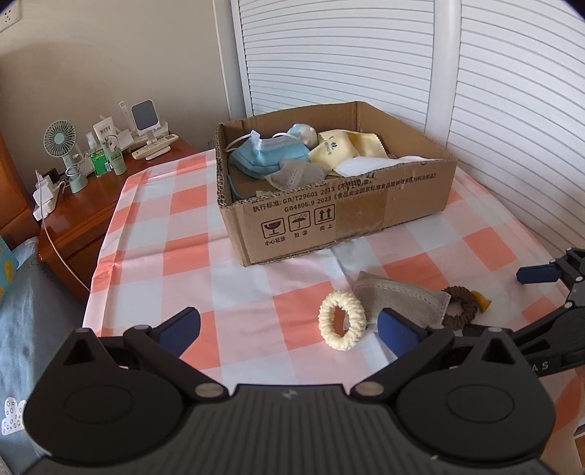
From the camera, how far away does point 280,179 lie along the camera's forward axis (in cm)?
28.9

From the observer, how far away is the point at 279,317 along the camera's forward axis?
0.757ft

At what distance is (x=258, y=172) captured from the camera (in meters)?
0.341

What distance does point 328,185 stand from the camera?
22.7cm

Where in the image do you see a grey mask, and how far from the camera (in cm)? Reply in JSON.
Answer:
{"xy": [296, 175], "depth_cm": 29.4}

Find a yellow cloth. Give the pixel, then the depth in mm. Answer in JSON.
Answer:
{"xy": [343, 149], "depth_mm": 350}

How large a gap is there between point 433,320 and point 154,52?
1032mm

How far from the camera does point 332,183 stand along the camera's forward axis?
0.747 feet

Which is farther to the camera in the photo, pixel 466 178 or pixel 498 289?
pixel 466 178

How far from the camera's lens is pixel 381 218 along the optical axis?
274mm

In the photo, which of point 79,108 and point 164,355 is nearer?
point 164,355

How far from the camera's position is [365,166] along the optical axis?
304 millimetres

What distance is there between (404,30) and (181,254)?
57.0 cm

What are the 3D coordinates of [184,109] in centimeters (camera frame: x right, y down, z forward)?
(-39.1, -50.4, 86.8)

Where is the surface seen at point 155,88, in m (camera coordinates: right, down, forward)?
(-0.466, -0.544, 0.751)

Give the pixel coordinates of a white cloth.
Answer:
[369,166]

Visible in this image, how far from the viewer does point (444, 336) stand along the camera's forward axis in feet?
0.267

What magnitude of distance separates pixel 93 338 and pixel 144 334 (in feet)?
0.065

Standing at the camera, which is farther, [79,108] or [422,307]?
[79,108]

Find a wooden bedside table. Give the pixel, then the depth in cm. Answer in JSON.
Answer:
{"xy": [84, 204], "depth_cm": 52.2}

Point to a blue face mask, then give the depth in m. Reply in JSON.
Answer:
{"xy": [268, 158], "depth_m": 0.331}

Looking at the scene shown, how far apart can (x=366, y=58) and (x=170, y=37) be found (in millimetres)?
674

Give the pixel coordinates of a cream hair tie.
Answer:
[342, 320]
